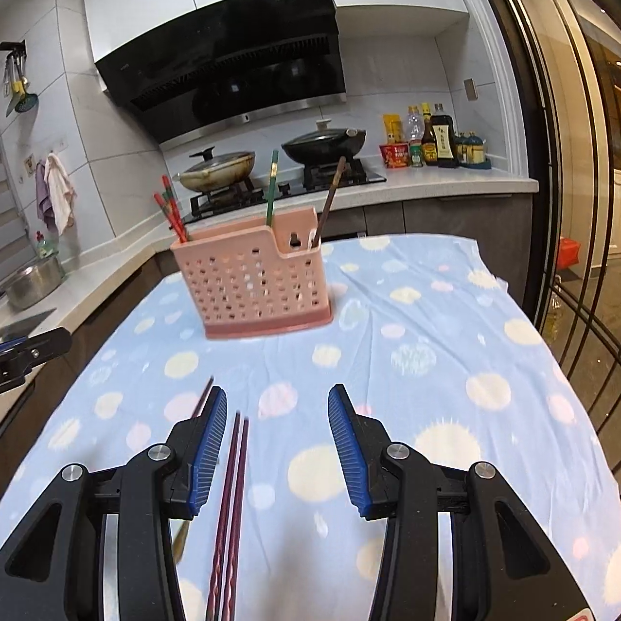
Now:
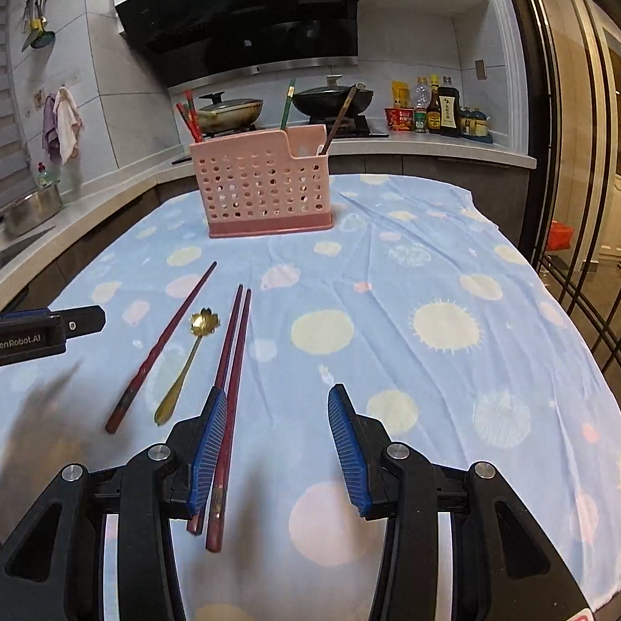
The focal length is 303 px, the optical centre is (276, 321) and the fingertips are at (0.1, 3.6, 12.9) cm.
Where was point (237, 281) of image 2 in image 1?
[234, 405]
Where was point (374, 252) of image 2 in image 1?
[375, 358]
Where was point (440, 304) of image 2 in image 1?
[442, 427]
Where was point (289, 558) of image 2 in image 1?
out of view
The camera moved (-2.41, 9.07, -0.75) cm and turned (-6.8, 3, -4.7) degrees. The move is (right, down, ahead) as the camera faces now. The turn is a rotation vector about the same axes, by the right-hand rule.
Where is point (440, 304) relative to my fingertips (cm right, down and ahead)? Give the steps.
Same point in image 1: (442, 427)
Lens distortion: too large to triangulate
Depth by eye ~ 24.9 cm
Right of the camera ~ 15.0 cm
Down from the camera ~ -1.5 cm
Offset = (right, down, depth) - fingertips = (15.0, -1.5, 24.9) - (0.1, 3.6, 12.9) = (14.9, -5.1, 12.0) cm
Is that point where the fingertips would close? no
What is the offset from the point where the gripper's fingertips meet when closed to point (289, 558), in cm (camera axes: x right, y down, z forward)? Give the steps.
Same point in image 1: out of view, so can't triangulate
Depth by eye ~ 11.8 cm
Right of the camera ~ 0.6 cm
Down from the camera ~ 12.0 cm
Offset = (right, down, depth) - fingertips = (0.6, 12.0, 11.8) - (0.1, 3.6, 12.9) = (0.5, 8.4, -1.1) cm
Is that point where the fingertips would close? no
